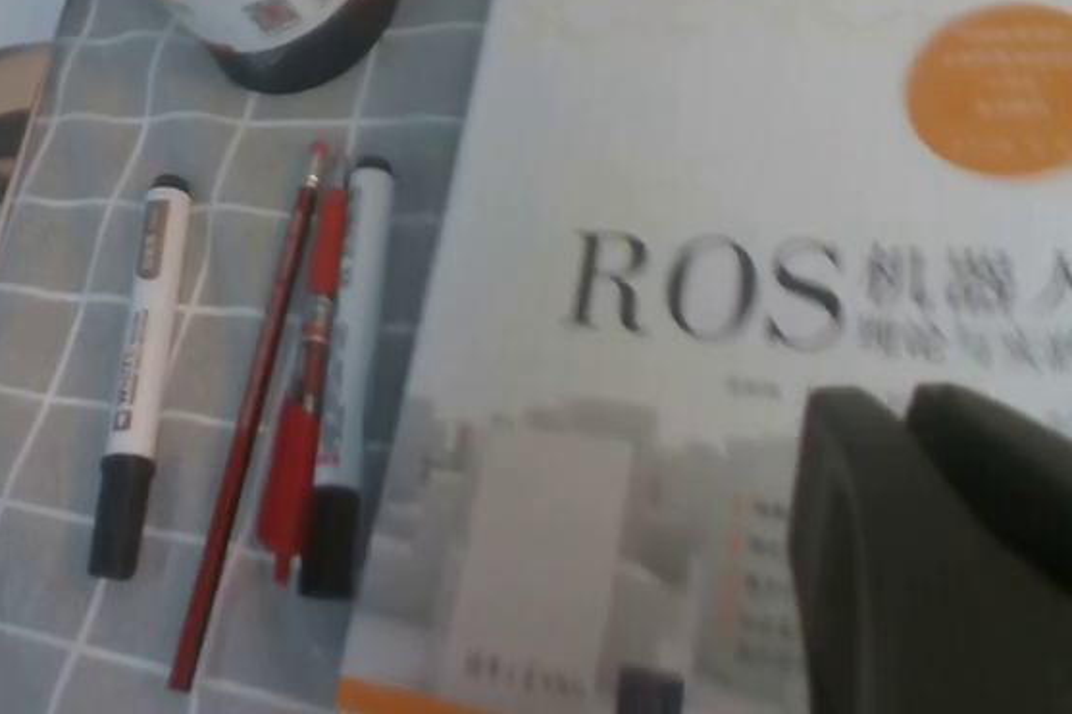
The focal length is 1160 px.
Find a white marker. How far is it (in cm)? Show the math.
Location: (129, 464)
Opposite edges: (108, 578), (177, 178)
Size in the image = √((177 - 108)² + (578 - 178)²) = 406 px
Real size ≈ 14.3 cm
Depth = focal length · real size / size in the image = 1160 · 14.3 / 406 = 40.9 cm
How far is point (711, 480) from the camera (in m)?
0.28
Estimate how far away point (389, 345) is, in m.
0.37
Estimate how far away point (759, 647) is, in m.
0.27
